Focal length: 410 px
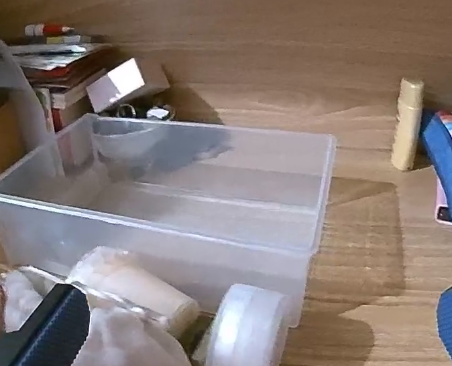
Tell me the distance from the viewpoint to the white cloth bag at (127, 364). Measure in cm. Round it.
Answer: It's about 16 cm away.
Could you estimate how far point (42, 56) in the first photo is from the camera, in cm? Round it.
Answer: Its depth is about 41 cm.
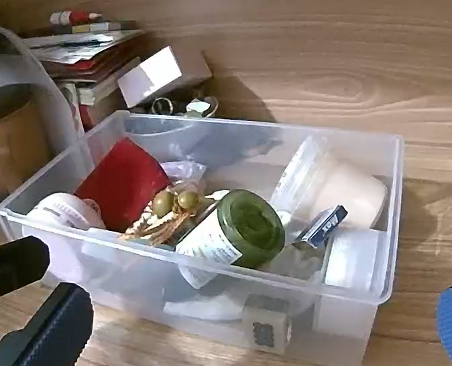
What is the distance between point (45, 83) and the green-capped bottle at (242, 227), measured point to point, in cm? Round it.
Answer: My estimate is 28 cm.
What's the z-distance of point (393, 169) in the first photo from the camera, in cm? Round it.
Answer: The camera is 44 cm from point (393, 169) in the first photo.
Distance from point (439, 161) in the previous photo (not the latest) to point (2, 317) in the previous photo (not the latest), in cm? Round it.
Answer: That's roughly 37 cm.
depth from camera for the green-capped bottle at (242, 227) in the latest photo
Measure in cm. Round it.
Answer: I'd say 20 cm.
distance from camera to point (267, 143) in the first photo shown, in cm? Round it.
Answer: About 37 cm.
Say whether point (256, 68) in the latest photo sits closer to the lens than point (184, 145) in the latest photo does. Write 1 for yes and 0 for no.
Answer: 0
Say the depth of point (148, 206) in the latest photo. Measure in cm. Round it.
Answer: About 29 cm from the camera.
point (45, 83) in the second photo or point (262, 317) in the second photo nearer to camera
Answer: Point (262, 317) in the second photo is nearer.
